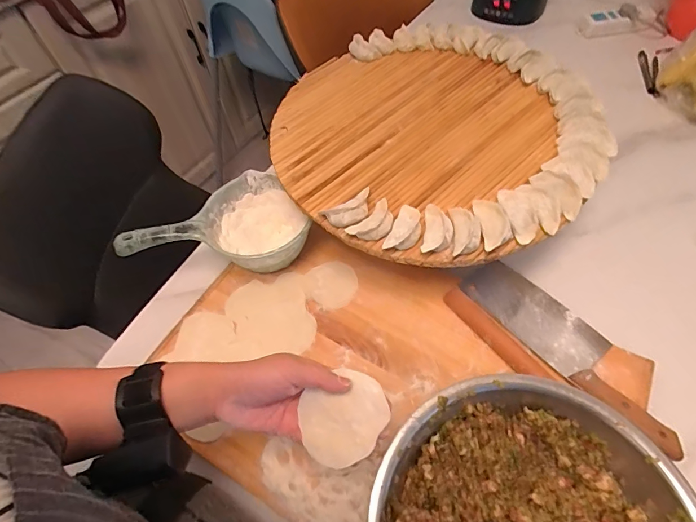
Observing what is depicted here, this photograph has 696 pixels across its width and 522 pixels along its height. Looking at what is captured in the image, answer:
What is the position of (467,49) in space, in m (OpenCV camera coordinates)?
(0.201, -0.355, 0.673)

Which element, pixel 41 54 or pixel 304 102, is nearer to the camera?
pixel 304 102

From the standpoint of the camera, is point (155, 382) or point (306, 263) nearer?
point (155, 382)

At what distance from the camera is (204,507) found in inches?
13.73

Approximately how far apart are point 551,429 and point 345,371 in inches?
9.47

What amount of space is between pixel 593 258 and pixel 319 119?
1.531ft

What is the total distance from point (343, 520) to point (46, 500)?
324 mm

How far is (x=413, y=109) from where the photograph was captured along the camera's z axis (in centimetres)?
60.8

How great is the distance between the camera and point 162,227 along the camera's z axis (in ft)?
1.822

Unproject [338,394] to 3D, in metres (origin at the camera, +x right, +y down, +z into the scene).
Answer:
(-0.009, 0.120, 0.360)

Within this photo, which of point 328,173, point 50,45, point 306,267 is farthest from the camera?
point 50,45

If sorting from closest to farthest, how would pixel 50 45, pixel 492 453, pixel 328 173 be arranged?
pixel 492 453 → pixel 328 173 → pixel 50 45

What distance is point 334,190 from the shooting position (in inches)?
20.94

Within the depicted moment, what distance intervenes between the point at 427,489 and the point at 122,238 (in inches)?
18.93

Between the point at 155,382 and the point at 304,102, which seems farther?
the point at 304,102

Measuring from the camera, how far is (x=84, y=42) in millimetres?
1153

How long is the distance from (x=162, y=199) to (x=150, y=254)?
0.740ft

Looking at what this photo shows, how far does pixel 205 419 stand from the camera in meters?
0.343

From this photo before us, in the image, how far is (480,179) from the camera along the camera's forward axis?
1.729ft

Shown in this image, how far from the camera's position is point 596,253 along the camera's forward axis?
2.002 feet

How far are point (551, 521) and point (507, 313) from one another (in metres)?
0.242

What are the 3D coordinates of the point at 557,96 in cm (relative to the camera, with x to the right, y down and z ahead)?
(30.2, -23.7, 57.8)

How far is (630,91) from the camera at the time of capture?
808mm
